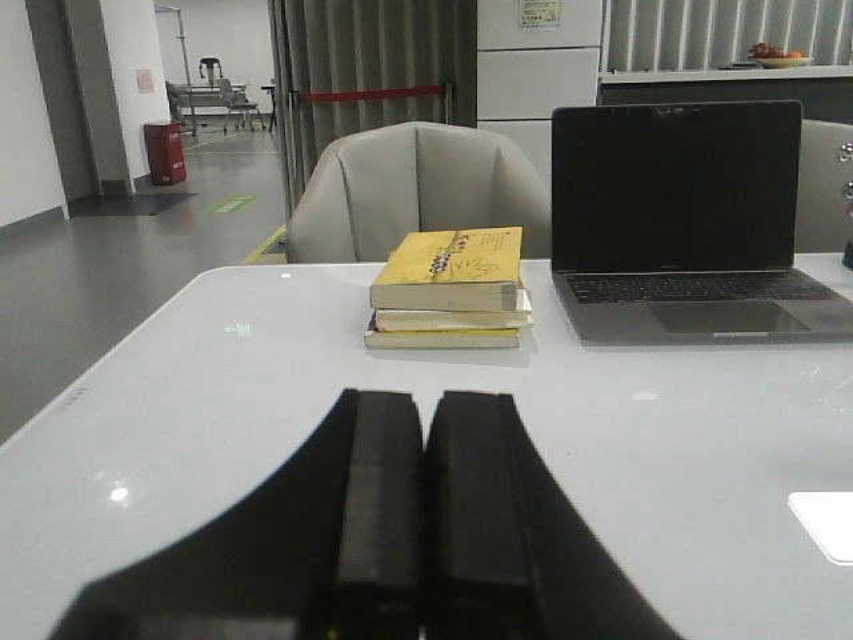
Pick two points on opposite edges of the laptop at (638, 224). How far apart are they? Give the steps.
Actual size ≈ 28.8 cm
Edges: (552, 227), (793, 220)
Apparent size = sqrt((793 - 552)^2 + (227 - 220)^2) = 241 px
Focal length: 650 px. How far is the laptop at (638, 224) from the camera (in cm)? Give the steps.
Depth = focal length * actual size / apparent size = 650 * 28.8 / 241 = 77.7 cm
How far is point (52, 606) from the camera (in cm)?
35.4
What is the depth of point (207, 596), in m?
0.062
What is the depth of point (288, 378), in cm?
60.1
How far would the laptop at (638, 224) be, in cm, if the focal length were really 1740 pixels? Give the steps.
Depth = focal length * actual size / apparent size = 1740 * 28.8 / 241 = 207.9 cm
